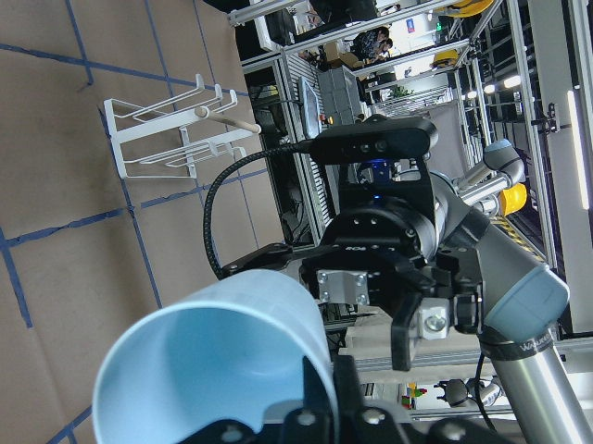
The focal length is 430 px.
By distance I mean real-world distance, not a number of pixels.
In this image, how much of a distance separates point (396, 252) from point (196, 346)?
0.428 feet

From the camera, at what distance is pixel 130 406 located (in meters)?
0.15

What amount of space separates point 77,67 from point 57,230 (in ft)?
0.87

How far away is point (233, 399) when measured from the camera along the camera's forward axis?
192 millimetres

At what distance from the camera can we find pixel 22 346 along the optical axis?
491 millimetres

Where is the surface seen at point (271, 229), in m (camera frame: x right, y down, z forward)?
(-0.087, 0.025, 1.312)

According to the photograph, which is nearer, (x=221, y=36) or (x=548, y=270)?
(x=548, y=270)

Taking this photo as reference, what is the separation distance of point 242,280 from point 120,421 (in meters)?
0.07

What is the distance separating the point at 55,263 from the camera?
554mm

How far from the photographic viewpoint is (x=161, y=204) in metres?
0.80

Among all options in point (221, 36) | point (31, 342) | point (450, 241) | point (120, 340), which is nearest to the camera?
point (120, 340)

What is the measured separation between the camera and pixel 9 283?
490 mm

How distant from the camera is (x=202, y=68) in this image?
1.06m

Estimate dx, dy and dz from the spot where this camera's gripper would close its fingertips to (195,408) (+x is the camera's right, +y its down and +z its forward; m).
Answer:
(-0.056, 0.020, 0.019)

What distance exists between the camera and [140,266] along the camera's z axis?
71.1 centimetres

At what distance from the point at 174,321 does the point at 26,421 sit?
0.44 metres

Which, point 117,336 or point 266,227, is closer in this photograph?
point 117,336

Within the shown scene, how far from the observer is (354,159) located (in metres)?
0.29

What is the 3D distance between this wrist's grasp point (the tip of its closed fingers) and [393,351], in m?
0.03

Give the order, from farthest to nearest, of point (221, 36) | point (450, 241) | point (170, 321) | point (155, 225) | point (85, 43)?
point (221, 36) > point (155, 225) > point (85, 43) > point (450, 241) > point (170, 321)

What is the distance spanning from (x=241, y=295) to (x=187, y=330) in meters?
0.05

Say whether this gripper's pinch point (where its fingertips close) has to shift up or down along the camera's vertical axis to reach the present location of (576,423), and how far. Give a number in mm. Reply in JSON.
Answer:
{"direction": "down", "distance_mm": 128}

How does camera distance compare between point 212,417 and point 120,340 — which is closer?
point 120,340

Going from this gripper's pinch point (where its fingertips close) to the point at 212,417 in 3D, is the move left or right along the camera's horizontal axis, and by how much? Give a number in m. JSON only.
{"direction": "left", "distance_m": 0.049}

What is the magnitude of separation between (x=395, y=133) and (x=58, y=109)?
20.89 inches

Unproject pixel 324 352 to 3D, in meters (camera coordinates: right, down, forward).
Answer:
(0.008, 0.044, 0.143)

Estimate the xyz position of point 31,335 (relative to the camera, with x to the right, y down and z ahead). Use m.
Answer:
(-0.317, 0.135, 0.505)
